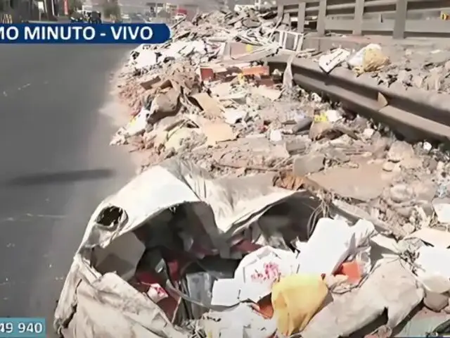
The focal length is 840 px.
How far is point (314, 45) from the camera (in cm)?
465.7
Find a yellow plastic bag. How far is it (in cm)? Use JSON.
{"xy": [297, 301], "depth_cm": 344.8}
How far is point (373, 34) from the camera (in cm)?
473.5
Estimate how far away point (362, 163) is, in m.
4.367
